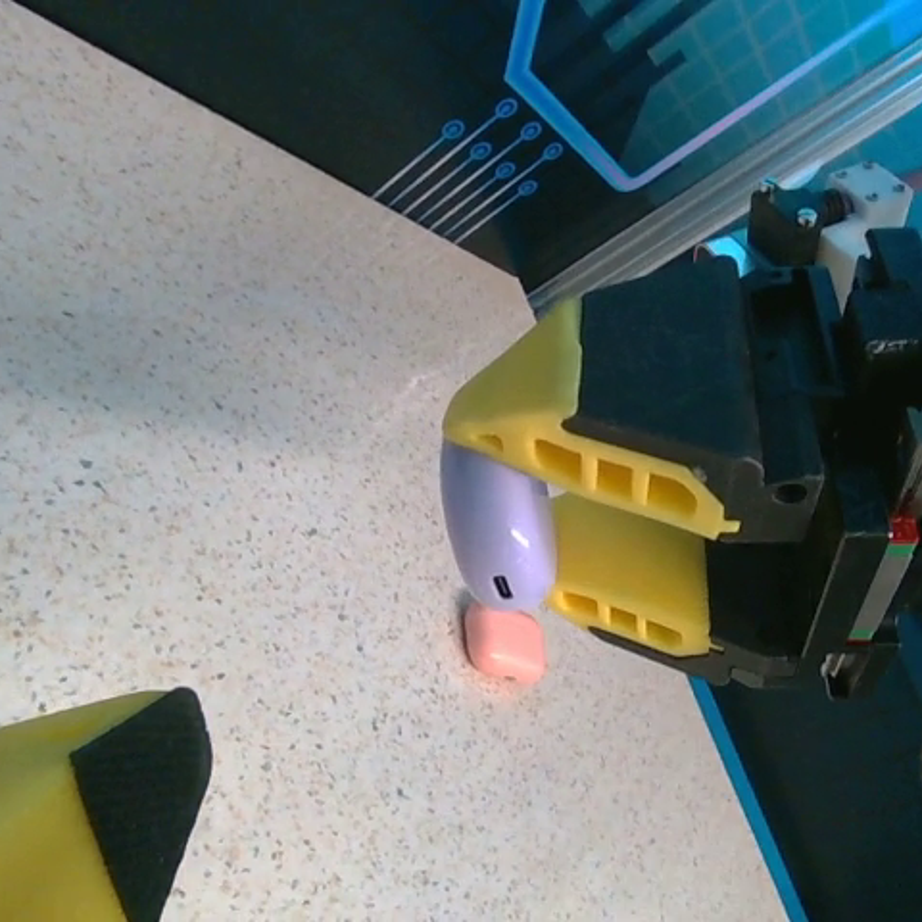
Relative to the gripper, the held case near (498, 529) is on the left.
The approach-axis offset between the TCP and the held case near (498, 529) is 2.6 inches.
